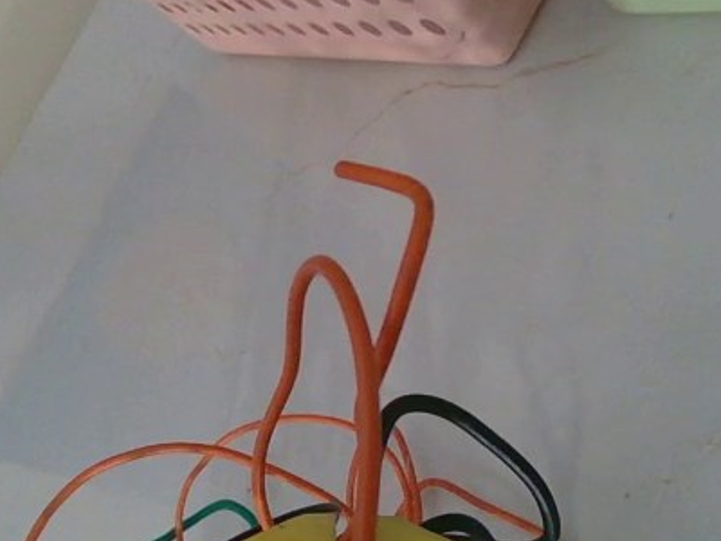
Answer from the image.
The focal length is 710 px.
From the camera, how far is the spot at 447,31 (inches)?
Answer:
Depth: 8.2 inches.
What depth would a depth sensor at the camera report for the spot at 85,40 (inches)?
Answer:
21.2 inches.
How far does the camera sit from the spot at 489,35 (inches)?
Answer:
The depth is 8.1 inches.
Of the two, the spot at 54,249 and the spot at 574,302, which is closest to the camera?
Answer:
The spot at 574,302, it seems.
Say whether the spot at 599,127 sits closer to the lens than the spot at 538,473 does. Reply YES or NO.
Answer:
NO
The spot at 489,35 and the spot at 574,302: distance (inches)?
Answer:
Close to 3.3 inches.
how far away is the spot at 538,473 from the spot at 85,40
In inches, please.
Answer:
~20.0 inches
